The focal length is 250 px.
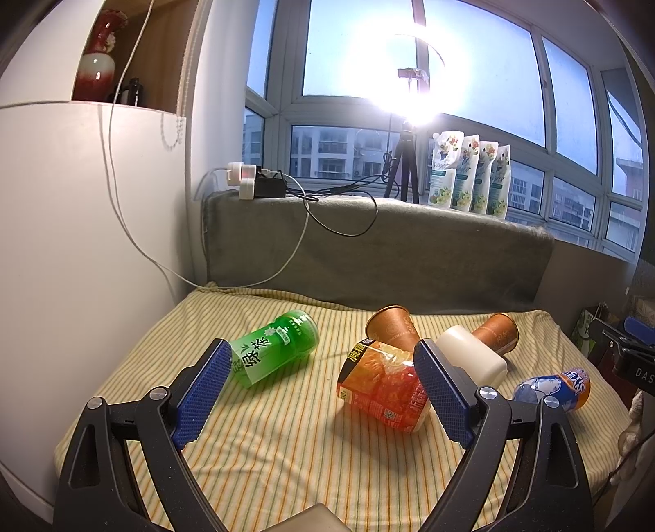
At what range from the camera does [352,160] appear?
1152 mm

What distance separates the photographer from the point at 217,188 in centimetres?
59.7

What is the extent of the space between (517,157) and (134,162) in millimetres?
1629

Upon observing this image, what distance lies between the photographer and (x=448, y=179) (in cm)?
57.4

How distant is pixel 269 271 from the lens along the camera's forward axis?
511 millimetres

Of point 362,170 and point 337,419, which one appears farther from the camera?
point 362,170

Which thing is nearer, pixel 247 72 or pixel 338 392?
pixel 338 392

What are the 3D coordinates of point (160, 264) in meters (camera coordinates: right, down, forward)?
(-0.321, -0.018, 0.422)

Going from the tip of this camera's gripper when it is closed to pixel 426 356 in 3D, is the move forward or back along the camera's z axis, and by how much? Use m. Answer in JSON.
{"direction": "back", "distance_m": 0.034}

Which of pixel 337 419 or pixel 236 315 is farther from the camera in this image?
pixel 236 315

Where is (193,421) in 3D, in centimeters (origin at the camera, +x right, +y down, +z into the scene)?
(-4.4, 5.0, 6.5)

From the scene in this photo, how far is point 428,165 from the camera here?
42.98 inches

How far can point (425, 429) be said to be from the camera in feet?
0.734

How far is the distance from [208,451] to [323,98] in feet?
4.297

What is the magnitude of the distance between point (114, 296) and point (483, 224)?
0.700 m

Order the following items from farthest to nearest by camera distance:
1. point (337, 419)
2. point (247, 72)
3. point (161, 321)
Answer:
point (247, 72)
point (161, 321)
point (337, 419)

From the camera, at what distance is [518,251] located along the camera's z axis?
1.473ft

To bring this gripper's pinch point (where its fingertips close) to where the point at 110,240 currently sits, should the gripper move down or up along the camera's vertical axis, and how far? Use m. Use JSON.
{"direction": "up", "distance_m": 0.086}

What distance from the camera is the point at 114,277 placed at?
30.0cm

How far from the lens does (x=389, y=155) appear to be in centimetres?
50.9

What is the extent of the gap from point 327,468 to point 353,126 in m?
1.251

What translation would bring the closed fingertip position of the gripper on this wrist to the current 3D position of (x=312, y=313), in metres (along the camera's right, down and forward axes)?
(-0.018, 0.036, 0.313)

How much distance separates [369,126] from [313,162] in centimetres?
33.7

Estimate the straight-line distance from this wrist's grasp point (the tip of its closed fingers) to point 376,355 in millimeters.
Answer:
133

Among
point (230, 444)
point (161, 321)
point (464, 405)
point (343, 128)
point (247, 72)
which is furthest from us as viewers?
point (343, 128)

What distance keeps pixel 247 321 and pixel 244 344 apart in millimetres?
135

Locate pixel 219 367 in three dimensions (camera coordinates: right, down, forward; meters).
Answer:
(-0.044, 0.040, 0.095)
